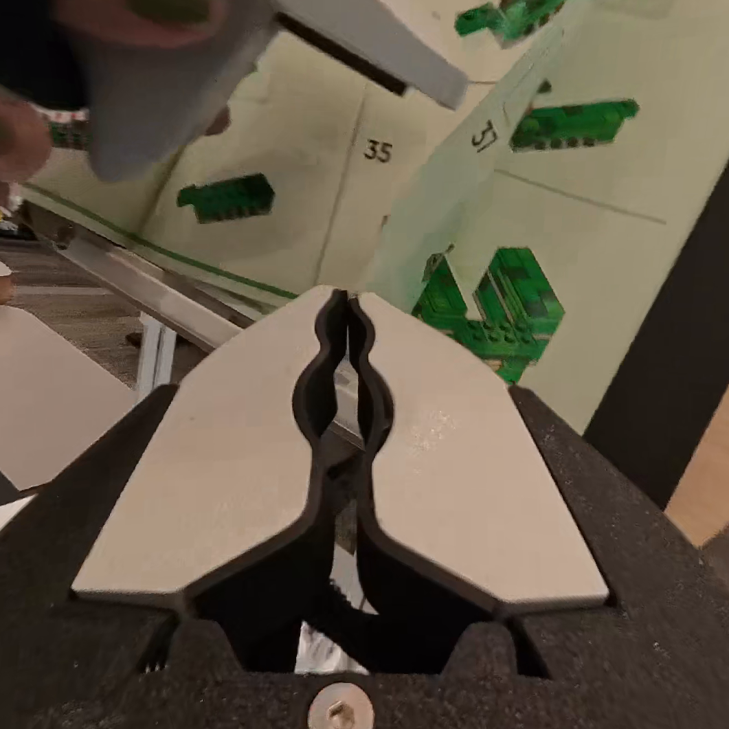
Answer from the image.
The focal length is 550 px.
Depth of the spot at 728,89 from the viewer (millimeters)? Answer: 170
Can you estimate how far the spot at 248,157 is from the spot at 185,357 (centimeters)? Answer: 136.4
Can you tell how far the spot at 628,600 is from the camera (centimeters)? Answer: 6.6
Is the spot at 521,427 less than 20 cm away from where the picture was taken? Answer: Yes.
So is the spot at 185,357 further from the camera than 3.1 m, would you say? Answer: No.
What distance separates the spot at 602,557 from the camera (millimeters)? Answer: 70
